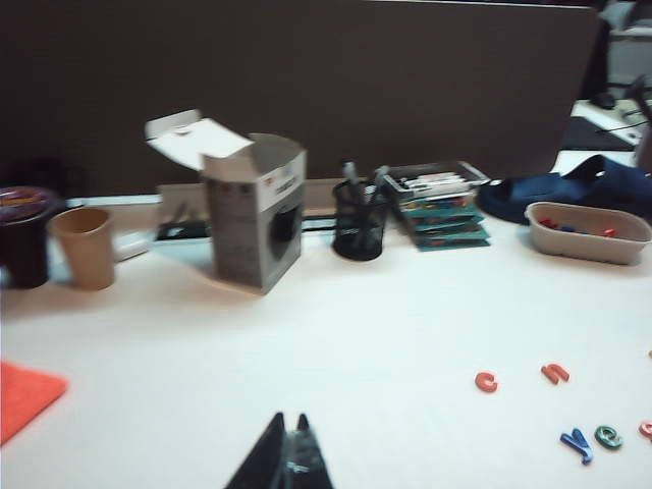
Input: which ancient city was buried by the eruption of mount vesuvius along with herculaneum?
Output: pompeii
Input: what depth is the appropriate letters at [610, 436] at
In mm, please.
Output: 451mm
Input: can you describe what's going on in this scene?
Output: it's a white table with a dark panel along the back, and a gripper pokes in from the bottom. an opened box, some cups and various desk bits are lined up towards the back. a bright orange-red item lies on the left and a few colorful pieces are scattered on the right.
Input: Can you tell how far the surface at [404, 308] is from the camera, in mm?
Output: 620mm
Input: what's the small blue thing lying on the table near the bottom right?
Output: it's a blue toy letter y.
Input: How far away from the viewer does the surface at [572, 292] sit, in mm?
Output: 666mm
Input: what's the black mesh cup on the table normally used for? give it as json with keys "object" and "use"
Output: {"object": "black mesh cup", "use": "holding pens and other stationery"}
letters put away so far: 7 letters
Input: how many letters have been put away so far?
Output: 7 letters
